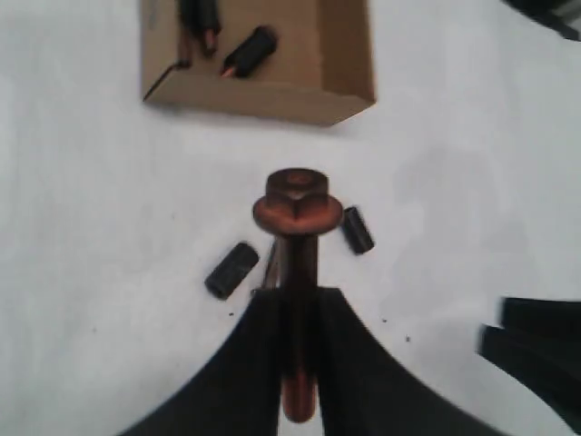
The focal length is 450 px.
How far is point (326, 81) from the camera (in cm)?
34.9
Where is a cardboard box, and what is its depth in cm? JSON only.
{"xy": [315, 81], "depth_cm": 35.4}
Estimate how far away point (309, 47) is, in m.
0.357
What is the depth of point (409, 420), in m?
0.062
